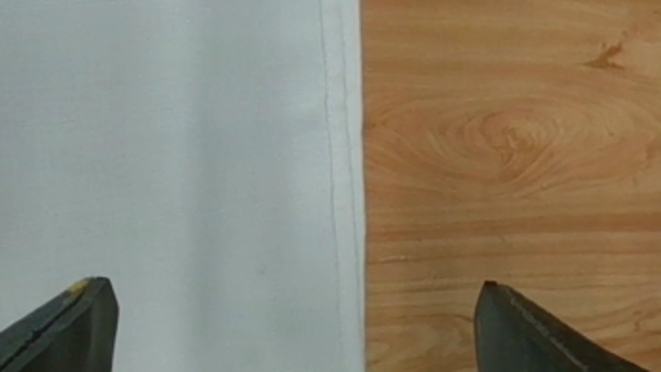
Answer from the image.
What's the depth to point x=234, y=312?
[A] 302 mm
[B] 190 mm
[A]

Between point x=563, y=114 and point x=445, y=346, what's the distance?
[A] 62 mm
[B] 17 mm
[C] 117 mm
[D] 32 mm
[C]

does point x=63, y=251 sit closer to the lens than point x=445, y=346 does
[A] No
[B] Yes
[B]

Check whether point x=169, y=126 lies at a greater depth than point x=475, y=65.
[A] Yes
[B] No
[B]

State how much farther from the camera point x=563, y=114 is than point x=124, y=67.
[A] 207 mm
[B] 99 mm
[B]

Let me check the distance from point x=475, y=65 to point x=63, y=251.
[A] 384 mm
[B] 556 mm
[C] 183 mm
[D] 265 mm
[C]

